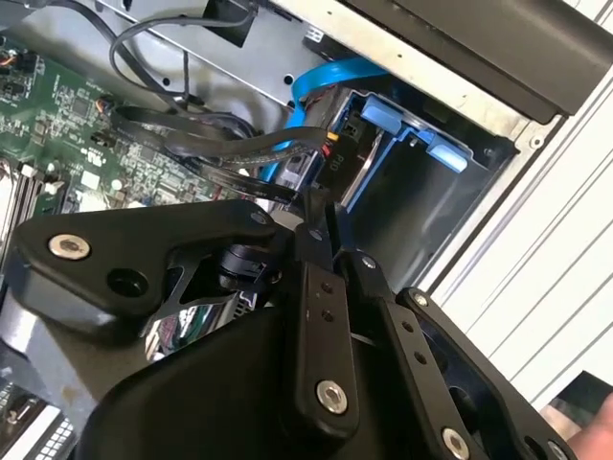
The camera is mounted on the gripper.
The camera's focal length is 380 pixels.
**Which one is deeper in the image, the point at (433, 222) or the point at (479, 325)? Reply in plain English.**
Depth comparison of the point at (479, 325) and the point at (433, 222): the farther is the point at (479, 325).

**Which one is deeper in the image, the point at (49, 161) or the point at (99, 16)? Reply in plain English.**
Depth comparison of the point at (99, 16) and the point at (49, 161): the farther is the point at (49, 161).

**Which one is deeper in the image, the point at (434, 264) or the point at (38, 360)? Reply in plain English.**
Depth comparison of the point at (38, 360) and the point at (434, 264): the farther is the point at (434, 264).

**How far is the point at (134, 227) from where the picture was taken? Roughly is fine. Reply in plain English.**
The camera depth at the point at (134, 227) is 8 cm.

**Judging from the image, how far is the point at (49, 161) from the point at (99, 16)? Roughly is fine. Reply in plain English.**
Going straight from the point at (49, 161) to the point at (99, 16) covers 13 cm.

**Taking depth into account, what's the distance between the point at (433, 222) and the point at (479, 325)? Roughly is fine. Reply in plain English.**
Straight-line distance, the point at (433, 222) to the point at (479, 325): 22 cm.

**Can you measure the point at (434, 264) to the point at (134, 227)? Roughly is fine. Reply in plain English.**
The point at (434, 264) and the point at (134, 227) are 13 cm apart.

